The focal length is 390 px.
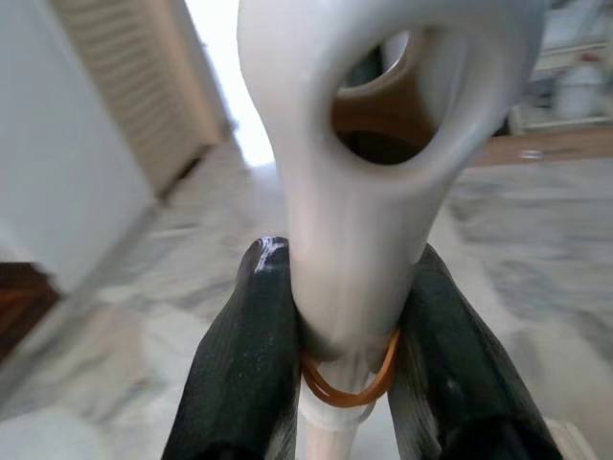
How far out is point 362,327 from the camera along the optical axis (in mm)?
67

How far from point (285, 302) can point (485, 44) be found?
0.169ft

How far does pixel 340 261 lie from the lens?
5.9cm

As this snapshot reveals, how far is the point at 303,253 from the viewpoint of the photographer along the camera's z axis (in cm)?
6.2

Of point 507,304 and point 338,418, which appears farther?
point 507,304

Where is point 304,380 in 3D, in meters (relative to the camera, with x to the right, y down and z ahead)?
(-0.001, 0.031, 0.078)

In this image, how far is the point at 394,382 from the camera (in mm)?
75

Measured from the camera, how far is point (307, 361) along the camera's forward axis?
0.245 ft

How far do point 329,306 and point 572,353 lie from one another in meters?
1.022

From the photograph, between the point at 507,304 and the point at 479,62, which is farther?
the point at 507,304

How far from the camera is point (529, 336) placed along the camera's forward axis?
90.2cm

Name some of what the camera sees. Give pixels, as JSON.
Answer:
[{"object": "broom handle", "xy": [382, 144]}]

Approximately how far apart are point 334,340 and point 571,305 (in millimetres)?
1080

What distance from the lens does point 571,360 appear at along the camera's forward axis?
855mm

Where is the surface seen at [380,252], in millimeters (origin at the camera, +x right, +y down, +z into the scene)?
(10, 4, 58)

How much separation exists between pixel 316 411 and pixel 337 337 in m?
0.033

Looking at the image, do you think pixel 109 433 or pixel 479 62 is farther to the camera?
pixel 109 433

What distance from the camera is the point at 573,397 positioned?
2.673ft
